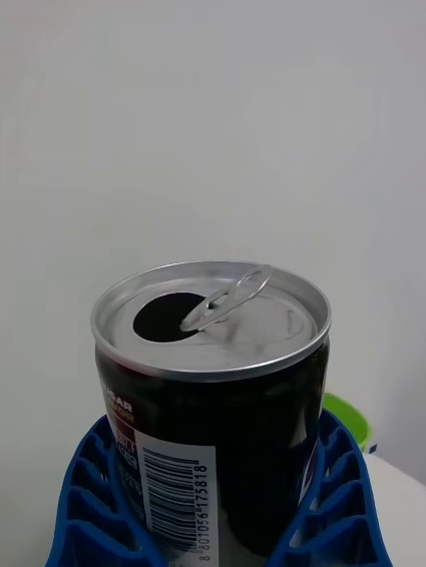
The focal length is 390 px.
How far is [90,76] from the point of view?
29.9 cm

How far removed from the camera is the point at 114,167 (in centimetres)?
33.0

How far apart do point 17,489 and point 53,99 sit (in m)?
0.34

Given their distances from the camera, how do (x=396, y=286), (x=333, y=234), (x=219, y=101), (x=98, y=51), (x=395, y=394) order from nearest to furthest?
1. (x=98, y=51)
2. (x=219, y=101)
3. (x=333, y=234)
4. (x=396, y=286)
5. (x=395, y=394)

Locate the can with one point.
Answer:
[215, 401]

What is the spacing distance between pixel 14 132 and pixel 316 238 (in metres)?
0.36

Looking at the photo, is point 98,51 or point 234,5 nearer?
point 98,51

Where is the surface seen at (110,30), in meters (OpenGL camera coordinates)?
(-0.077, 0.192, -0.297)

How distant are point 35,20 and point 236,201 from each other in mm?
228

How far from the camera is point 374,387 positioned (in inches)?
28.96

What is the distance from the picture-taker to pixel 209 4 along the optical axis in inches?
13.18

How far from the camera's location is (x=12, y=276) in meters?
0.31

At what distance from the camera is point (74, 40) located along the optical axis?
285mm

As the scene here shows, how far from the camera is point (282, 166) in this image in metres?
0.44

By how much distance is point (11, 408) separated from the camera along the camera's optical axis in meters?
0.33

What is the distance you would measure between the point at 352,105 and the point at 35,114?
376 mm

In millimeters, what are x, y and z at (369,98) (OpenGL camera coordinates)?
(202, 239, -500)

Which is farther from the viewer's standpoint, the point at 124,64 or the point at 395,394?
the point at 395,394
